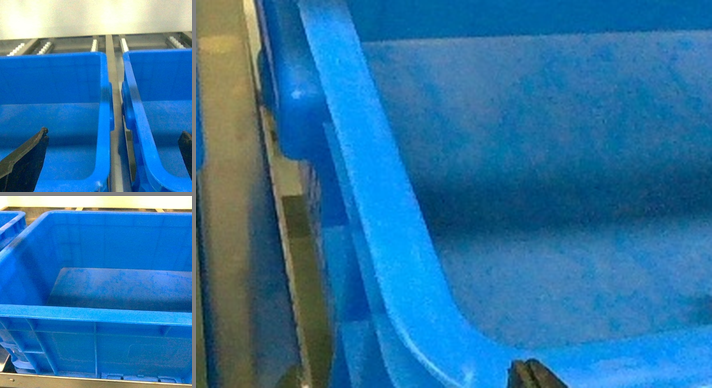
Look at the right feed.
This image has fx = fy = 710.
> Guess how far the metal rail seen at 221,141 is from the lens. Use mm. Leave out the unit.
368
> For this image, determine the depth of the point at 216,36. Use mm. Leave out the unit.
422
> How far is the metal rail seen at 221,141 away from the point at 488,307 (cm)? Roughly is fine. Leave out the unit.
16
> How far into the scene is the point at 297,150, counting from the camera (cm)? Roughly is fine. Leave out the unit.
22
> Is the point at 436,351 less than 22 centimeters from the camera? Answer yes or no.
yes
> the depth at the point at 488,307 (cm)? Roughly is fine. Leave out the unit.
35
